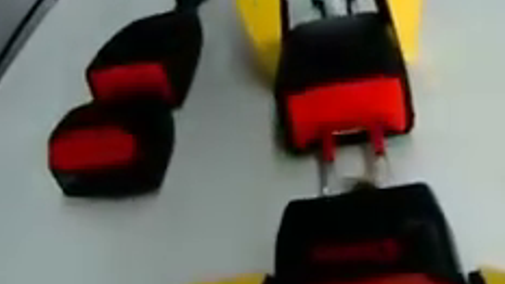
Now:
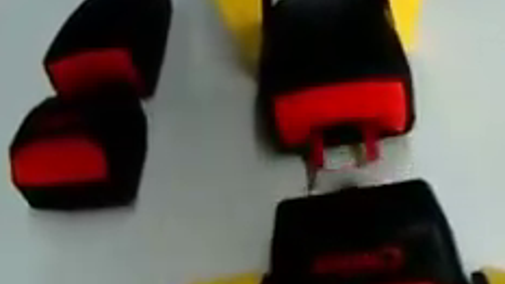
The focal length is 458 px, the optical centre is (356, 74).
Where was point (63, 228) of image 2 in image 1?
[91, 215]
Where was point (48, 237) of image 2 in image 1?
[77, 224]
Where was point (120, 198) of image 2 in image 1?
[146, 186]
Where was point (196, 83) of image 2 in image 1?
[222, 98]
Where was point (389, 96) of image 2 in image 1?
[389, 94]
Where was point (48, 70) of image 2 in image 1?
[89, 78]
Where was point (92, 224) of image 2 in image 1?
[118, 211]
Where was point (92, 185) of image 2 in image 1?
[122, 168]
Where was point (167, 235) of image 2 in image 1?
[187, 220]
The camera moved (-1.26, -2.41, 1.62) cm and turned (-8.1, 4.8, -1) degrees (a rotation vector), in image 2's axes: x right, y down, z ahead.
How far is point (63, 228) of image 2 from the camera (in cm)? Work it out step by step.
In image 1: (91, 215)
Lens distortion: too large to triangulate
Depth ≈ 14.2 cm
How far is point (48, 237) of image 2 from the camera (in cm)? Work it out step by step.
In image 1: (77, 224)
Lens distortion: too large to triangulate
Depth ≈ 13.9 cm
